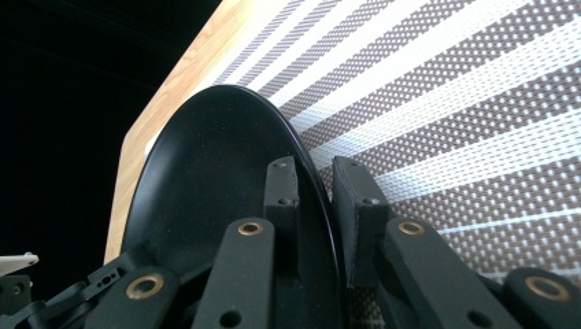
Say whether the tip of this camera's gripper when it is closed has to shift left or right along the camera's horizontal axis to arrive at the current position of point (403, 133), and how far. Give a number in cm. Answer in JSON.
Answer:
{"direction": "right", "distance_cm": 3.2}

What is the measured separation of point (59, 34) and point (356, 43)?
1256mm

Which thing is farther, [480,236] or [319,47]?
[319,47]

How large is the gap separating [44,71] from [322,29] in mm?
1186

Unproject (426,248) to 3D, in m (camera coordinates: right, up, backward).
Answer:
(0.028, -0.017, -0.061)

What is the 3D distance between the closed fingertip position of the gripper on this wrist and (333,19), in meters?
0.09

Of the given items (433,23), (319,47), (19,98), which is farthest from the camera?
(19,98)

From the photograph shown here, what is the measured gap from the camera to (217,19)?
0.28 metres

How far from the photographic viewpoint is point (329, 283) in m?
0.09

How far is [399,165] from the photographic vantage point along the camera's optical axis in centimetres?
10.5

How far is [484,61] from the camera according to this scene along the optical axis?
0.09 m

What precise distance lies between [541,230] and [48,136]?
4.010 ft

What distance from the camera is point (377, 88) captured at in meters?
0.12

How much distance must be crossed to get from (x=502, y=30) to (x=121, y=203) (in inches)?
18.47

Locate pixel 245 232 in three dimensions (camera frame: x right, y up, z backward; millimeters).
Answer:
(-10, -15, -67)

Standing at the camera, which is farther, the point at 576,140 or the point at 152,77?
the point at 152,77

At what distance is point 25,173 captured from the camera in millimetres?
892

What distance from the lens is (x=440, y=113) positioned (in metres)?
0.10

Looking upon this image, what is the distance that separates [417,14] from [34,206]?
114.7 centimetres

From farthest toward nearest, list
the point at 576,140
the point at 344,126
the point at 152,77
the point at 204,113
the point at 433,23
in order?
the point at 152,77 > the point at 204,113 > the point at 344,126 > the point at 433,23 > the point at 576,140

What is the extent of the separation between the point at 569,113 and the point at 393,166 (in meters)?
0.05

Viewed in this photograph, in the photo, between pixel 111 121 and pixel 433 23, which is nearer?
pixel 433 23

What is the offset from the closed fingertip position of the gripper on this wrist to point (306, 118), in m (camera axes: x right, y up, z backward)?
(-0.001, 0.029, -0.036)

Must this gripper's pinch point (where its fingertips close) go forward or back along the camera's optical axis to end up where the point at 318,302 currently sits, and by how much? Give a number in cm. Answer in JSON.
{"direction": "back", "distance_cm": 2.4}

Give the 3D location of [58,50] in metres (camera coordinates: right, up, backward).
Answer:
(-0.786, 0.387, -1.003)

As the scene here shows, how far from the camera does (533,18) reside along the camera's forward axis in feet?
0.27

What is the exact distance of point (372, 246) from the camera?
0.07m
